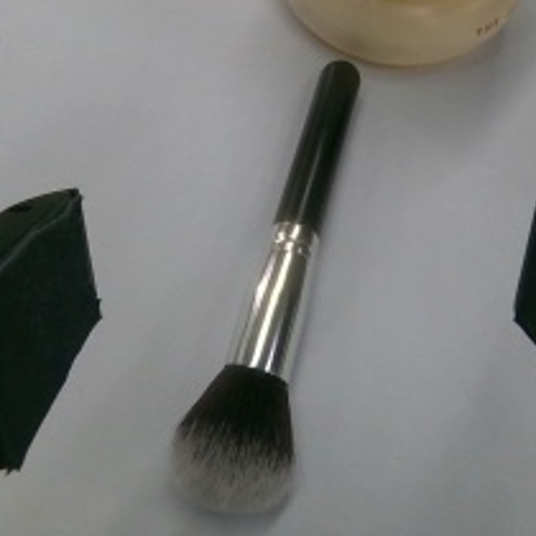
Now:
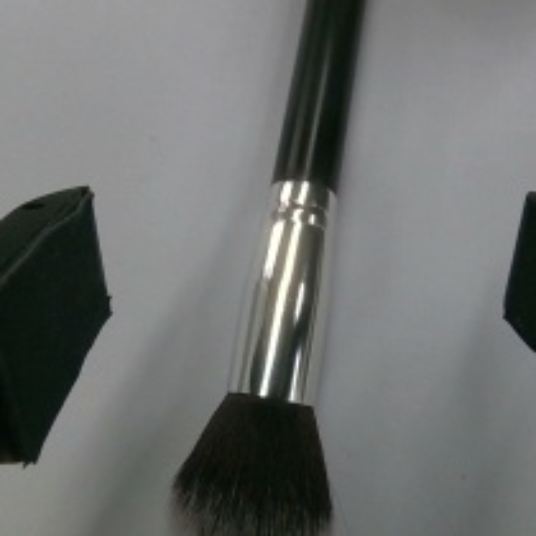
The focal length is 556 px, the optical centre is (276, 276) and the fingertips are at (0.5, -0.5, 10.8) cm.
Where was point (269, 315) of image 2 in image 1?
[262, 312]
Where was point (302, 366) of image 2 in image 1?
[282, 353]
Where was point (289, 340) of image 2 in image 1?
[276, 332]
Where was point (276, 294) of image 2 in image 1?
[269, 300]
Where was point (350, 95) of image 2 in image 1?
[337, 169]
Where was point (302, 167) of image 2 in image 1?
[296, 213]
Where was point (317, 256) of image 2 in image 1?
[302, 277]
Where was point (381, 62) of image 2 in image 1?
[363, 149]
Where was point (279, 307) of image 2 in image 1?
[271, 307]
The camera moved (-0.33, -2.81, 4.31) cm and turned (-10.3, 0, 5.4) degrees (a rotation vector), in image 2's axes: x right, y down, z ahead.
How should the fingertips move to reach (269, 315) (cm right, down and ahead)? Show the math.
Match in image 1: (262, 312)
Lens distortion: small
With the camera's turn undone = (262, 312) rotated by (10.3, 0, -5.4) degrees = (261, 213)
Parallax in y = 213 − 315 = -102 px
Pixels from centre = 213 − 276 = -63 px
Depth = (focal length × move down − pixels from centre × move ahead) / parallax = (556 × (-2.81) − (-63) × 4.31) / (-102) = (-1562.36 − (-271.53)) / (-102) = -1290.83 / (-102) = 12.7 cm
Right of the camera = (x − centre x) × depth / focal length = (269 − 276) × 12.7 / 556 = -0.2 cm
Down from the camera = (y − centre y) × depth / focal length = (315 − 276) × 12.7 / 556 = 0.9 cm
From the fingertips = (right, down, depth) − fingertips = (-0.2, 0.9, 12.7) − (0.5, -0.5, 10.8) = (-0.7, 1.4, 1.9) cm
Would the fingertips close on that exact spot? no
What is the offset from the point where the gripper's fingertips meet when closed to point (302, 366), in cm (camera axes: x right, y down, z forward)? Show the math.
Match in image 1: (282, 353)
Lens distortion: small
With the camera's turn undone = (282, 353) rotated by (10.3, 0, -5.4) degrees = (284, 252)
Parallax in y = 252 − 366 = -114 px
Pixels from centre = 252 − 276 = -24 px
Depth = (focal length × move down − pixels from centre × move ahead) / parallax = (556 × (-2.81) − (-24) × 4.31) / (-114) = (-1562.36 − (-103.44)) / (-114) = -1458.92 / (-114) = 12.8 cm
Right of the camera = (x − centre x) × depth / focal length = (302 − 276) × 12.8 / 556 = 0.6 cm
Down from the camera = (y − centre y) × depth / focal length = (366 − 276) × 12.8 / 556 = 2.1 cm
From the fingertips = (right, down, depth) − fingertips = (0.6, 2.1, 12.8) − (0.5, -0.5, 10.8) = (0.1, 2.6, 2.0) cm
Would the fingertips close on that exact spot? no
